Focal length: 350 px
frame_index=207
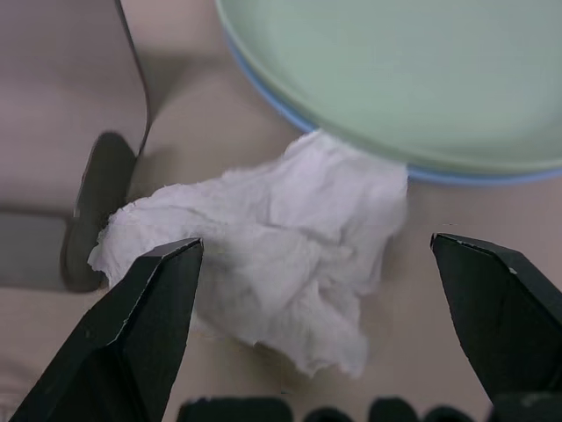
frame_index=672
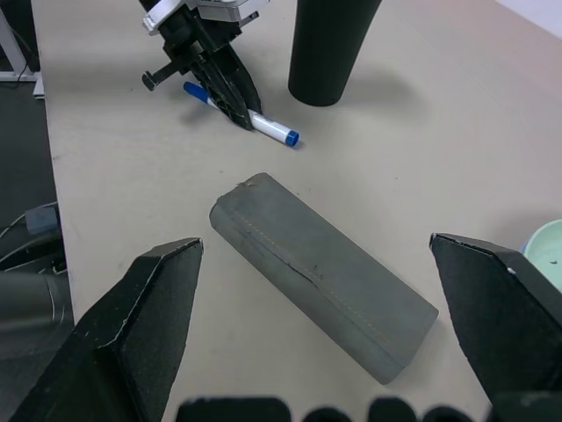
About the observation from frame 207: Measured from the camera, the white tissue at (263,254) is 3.8 inches away.
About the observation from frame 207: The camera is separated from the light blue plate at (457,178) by 4.5 inches.
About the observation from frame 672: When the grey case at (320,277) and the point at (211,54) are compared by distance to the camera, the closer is the grey case at (320,277).
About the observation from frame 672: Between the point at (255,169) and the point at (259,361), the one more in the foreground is the point at (259,361).
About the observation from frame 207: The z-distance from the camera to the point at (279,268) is 3.7 inches.
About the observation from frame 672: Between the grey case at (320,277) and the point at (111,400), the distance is 6.3 inches.
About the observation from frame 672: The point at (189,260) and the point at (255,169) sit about 7.8 inches from each other.
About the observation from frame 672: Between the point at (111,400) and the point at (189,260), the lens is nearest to the point at (111,400).
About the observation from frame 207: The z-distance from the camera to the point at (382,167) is 4.4 inches.
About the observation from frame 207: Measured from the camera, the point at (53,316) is 4.4 inches away.
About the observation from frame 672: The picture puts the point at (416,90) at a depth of 15.2 inches.
